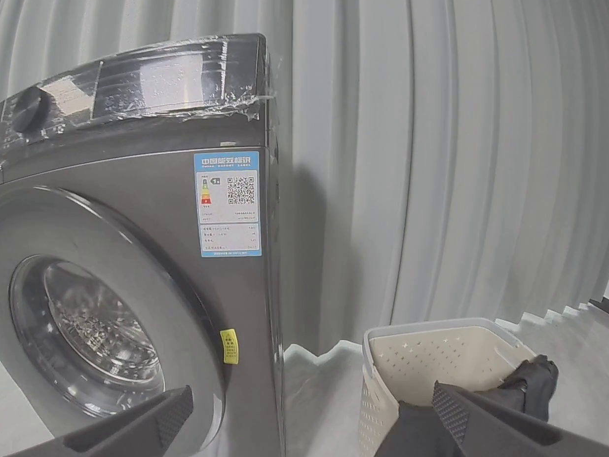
Question: Sweeping your eyes across from the left edge, would the washing machine @ (115, 194) be seen after or before the midpoint?
Answer: before

Question: Hooking the washing machine @ (115, 194) and towing it leftward across the picture would take it which way, away from the centre or toward the centre?
Answer: away from the centre

